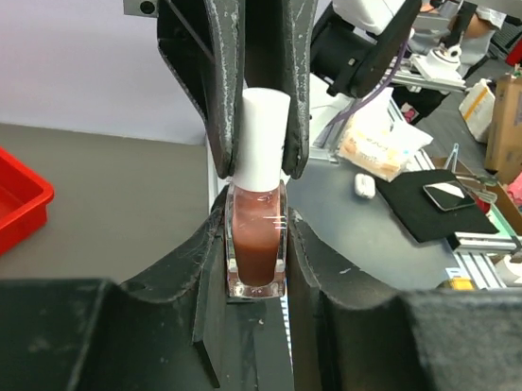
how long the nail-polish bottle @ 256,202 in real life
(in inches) 2.7 inches
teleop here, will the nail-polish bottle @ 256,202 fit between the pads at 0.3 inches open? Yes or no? no
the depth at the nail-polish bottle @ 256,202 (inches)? 4.6 inches
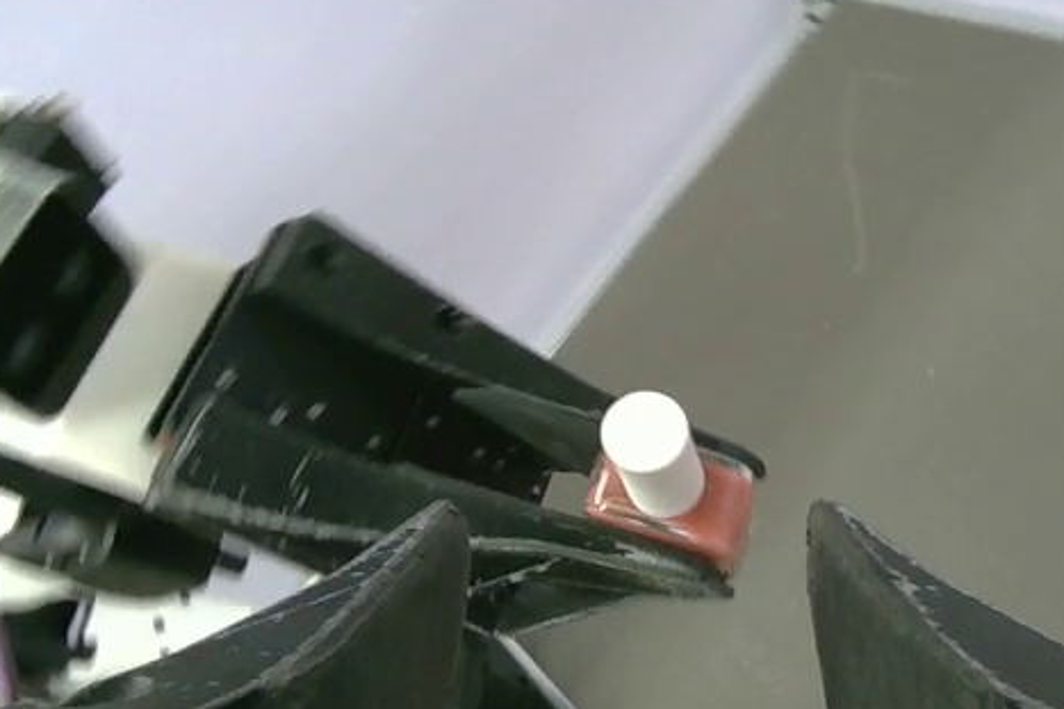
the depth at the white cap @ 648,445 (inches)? 6.4 inches
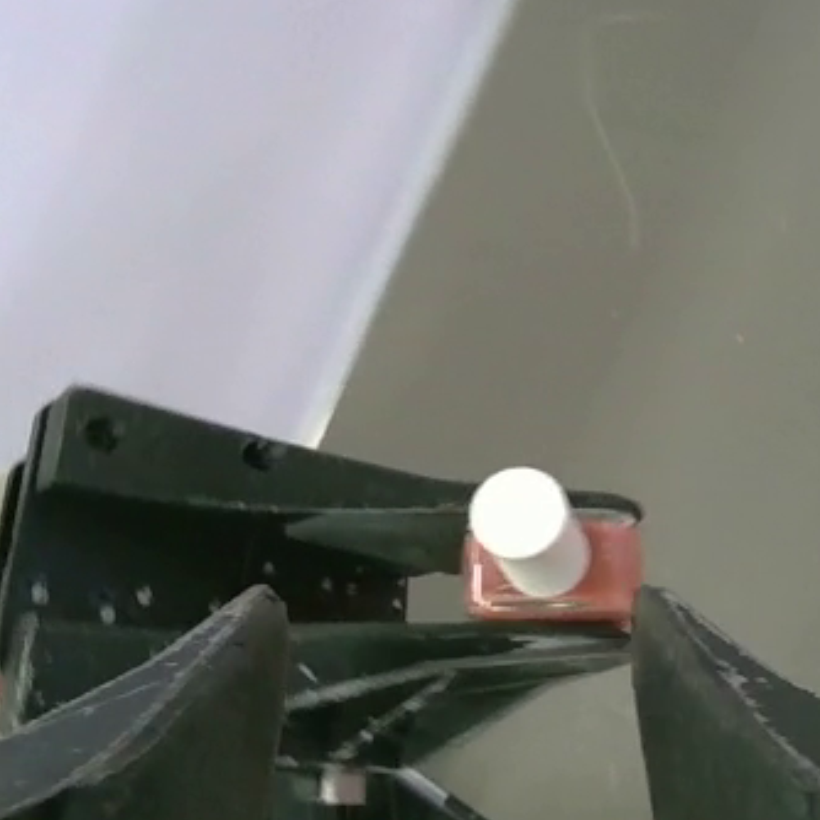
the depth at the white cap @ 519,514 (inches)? 6.4 inches
